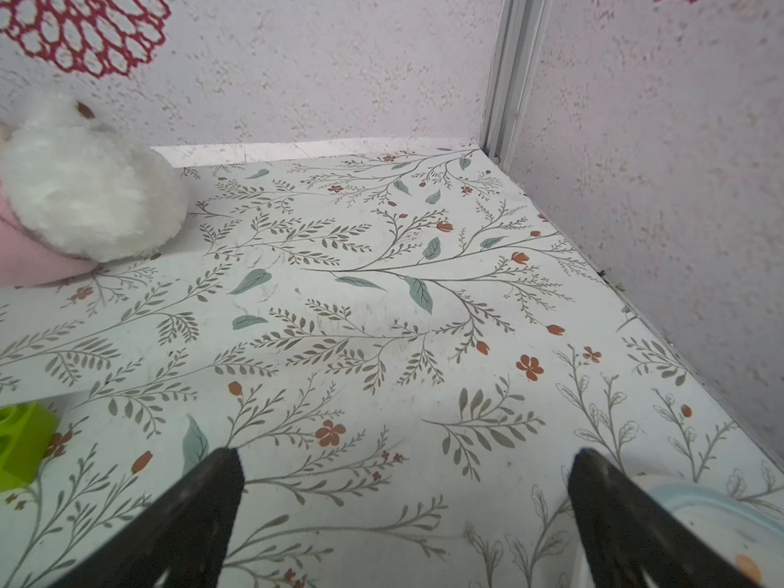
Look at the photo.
How far forward is the plush toy located at (47, 198), measured from the fingertips along where the gripper points?
A) 5.3 in B) 8.0 in C) 3.5 in D) 2.3 in
Answer: A)
sideways offset the plush toy located at (47, 198) vs gripper
A) left 8.4 in B) right 8.4 in
Answer: A)
In the picture from the camera on the wrist, what's the up/down difference between the plush toy located at (47, 198) and the gripper's direction line?
A) up 1.4 in B) down 1.4 in
Answer: A)
